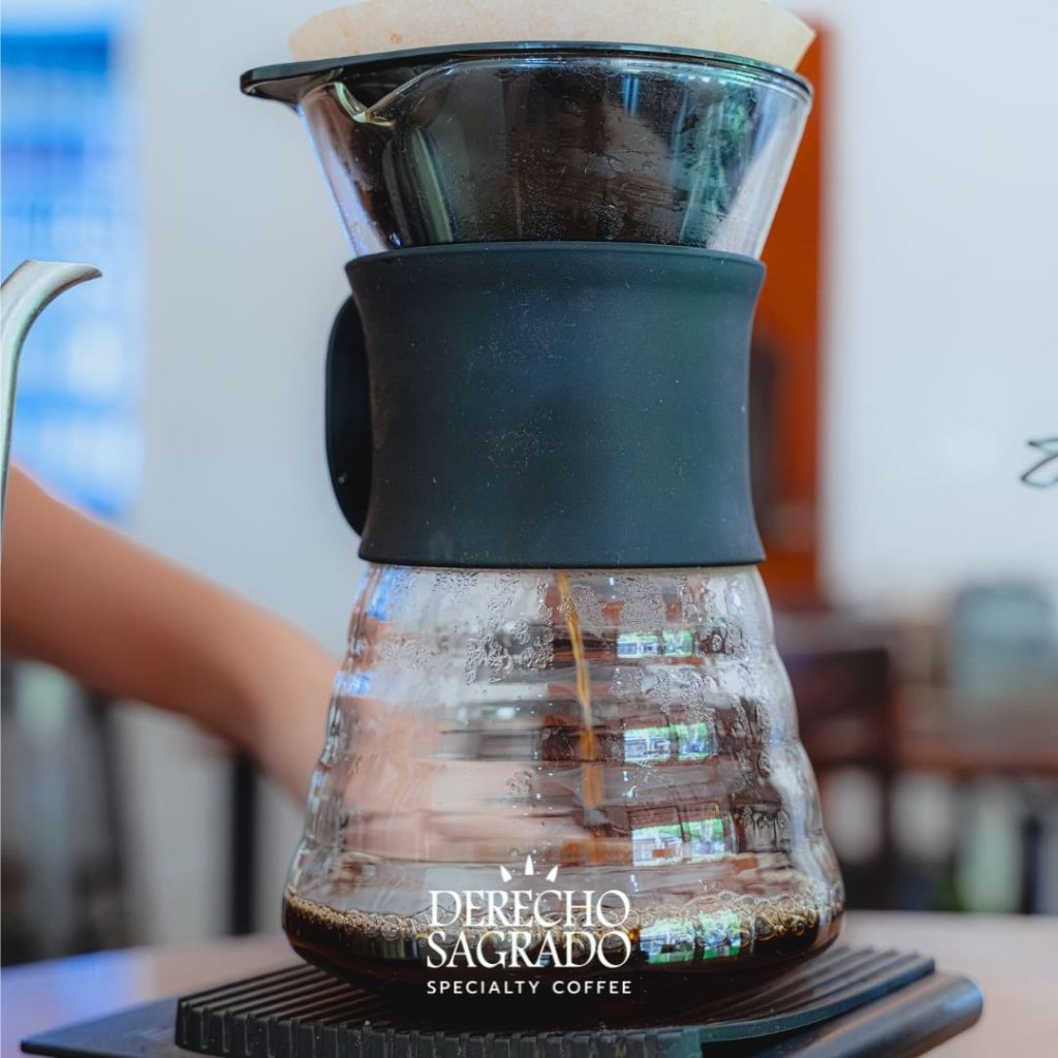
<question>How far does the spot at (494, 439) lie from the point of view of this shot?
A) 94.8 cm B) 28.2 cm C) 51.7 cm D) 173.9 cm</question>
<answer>C</answer>
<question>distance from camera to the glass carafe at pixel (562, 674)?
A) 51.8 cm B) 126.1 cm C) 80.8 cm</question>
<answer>A</answer>
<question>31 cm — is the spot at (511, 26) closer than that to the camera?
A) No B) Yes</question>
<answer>A</answer>
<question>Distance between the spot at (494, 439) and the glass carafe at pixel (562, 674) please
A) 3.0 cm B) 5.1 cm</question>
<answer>B</answer>
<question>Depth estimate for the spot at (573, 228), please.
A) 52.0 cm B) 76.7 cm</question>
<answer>A</answer>
